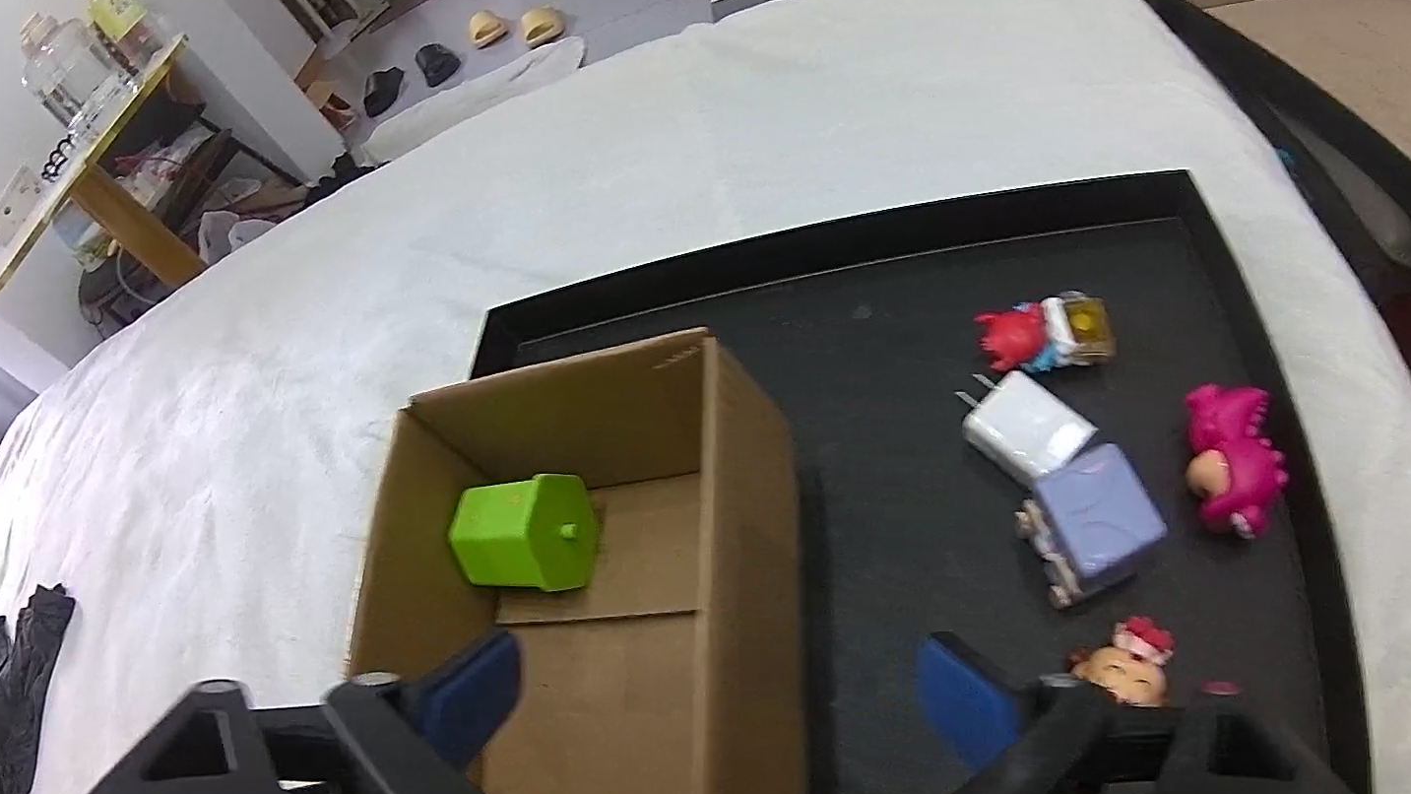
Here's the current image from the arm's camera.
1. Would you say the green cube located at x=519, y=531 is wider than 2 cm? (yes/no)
yes
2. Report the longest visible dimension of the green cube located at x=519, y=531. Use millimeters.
69 mm
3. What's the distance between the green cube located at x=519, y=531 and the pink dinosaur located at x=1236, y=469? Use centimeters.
29.9 cm
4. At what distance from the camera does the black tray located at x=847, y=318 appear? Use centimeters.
37.2 cm
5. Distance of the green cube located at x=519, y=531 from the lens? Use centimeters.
30.4 cm
